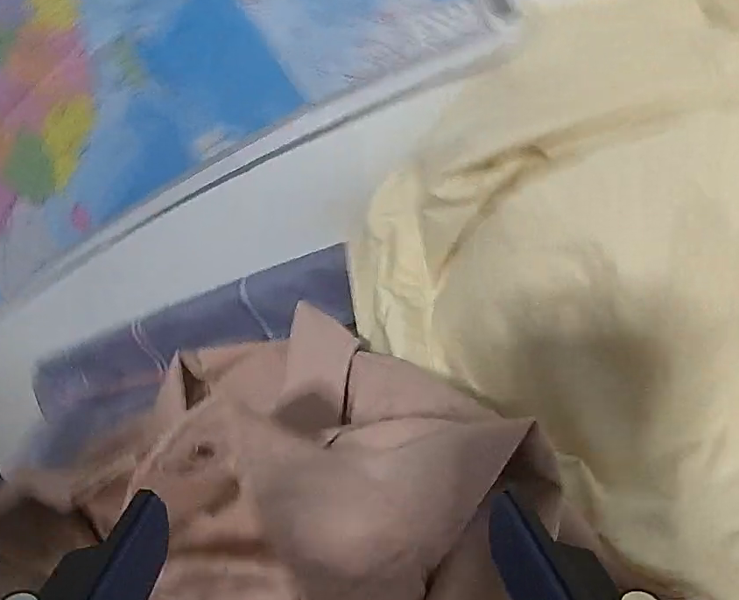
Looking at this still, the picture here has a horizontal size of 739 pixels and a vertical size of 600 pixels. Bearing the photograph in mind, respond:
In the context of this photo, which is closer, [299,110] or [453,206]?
[453,206]

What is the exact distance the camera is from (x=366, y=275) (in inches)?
15.28

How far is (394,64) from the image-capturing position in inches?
15.64

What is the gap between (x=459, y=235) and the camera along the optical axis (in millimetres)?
314

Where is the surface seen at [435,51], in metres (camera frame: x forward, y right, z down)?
(0.383, 0.052, -0.191)

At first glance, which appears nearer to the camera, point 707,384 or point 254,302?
point 707,384

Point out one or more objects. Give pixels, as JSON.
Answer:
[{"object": "shirt", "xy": [323, 555]}]

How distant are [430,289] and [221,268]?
317mm

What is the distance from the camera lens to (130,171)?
511mm

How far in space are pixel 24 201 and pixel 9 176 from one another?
0.128 ft

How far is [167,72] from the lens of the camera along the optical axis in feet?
1.425

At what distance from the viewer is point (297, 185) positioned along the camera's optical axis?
0.492 meters

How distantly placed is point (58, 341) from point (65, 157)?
1.080 ft

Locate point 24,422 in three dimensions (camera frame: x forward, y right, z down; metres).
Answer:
(0.895, -0.680, 0.225)

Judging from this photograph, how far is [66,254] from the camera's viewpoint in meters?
0.594

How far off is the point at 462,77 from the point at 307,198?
18.4cm

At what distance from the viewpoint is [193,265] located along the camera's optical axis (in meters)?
0.581

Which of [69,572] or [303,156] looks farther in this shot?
[303,156]
